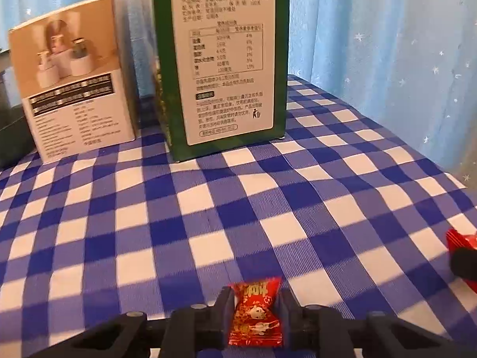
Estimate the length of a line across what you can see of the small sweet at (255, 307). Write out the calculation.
True span ≈ 3.4 cm
Edges: (255, 281), (255, 346)
Apparent span = 346 - 281 = 65 px
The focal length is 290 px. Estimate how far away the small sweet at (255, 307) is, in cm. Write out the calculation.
Depth = focal length × true span / apparent span = 290 × 3.4 / 65 = 15.2 cm
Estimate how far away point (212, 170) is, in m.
0.264
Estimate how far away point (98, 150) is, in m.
0.309
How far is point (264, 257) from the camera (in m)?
0.201
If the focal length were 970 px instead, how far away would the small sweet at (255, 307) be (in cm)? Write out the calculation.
Depth = focal length × true span / apparent span = 970 × 3.4 / 65 = 50.7 cm
